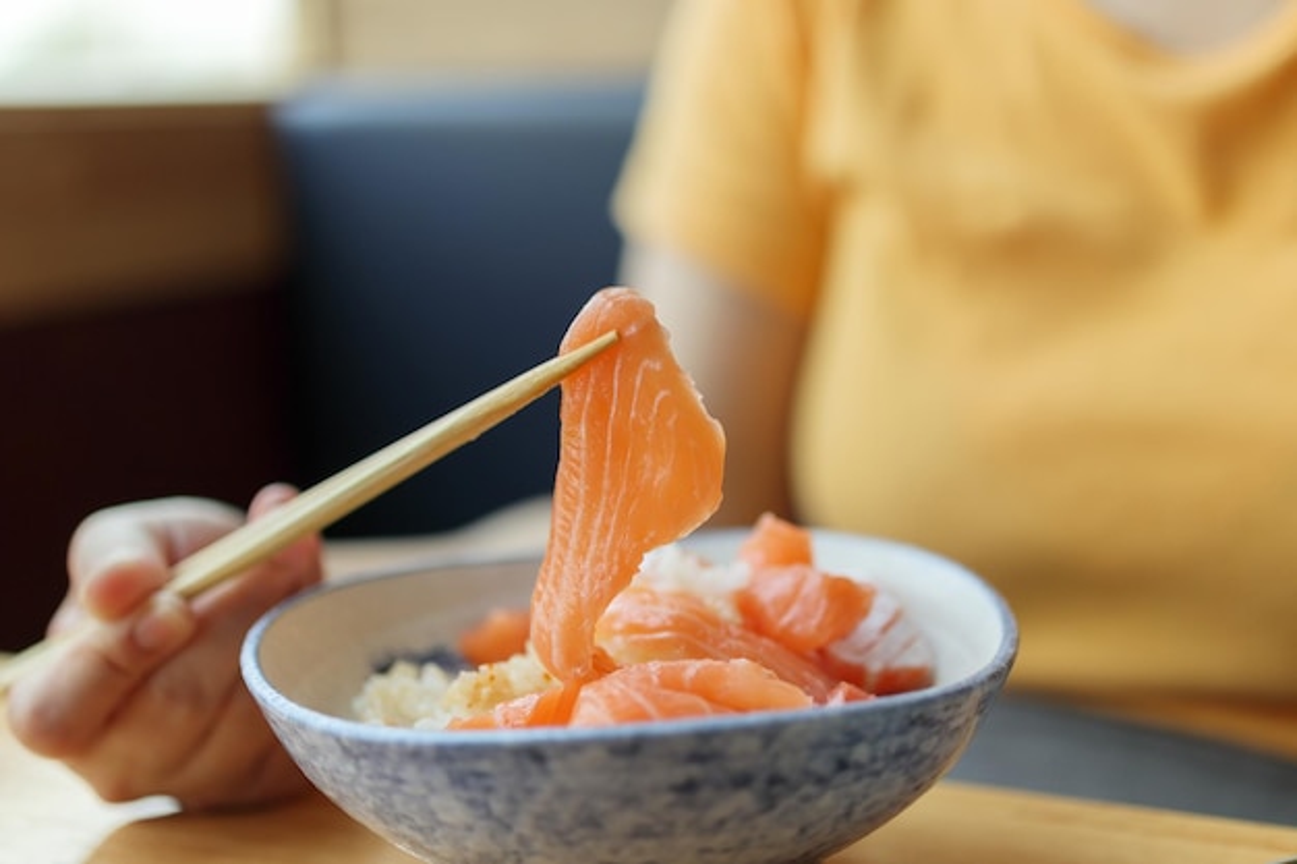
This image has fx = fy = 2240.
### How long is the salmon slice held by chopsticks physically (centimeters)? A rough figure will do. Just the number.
8

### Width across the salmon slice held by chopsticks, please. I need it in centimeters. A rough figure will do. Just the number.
3

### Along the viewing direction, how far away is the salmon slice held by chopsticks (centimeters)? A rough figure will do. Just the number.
47

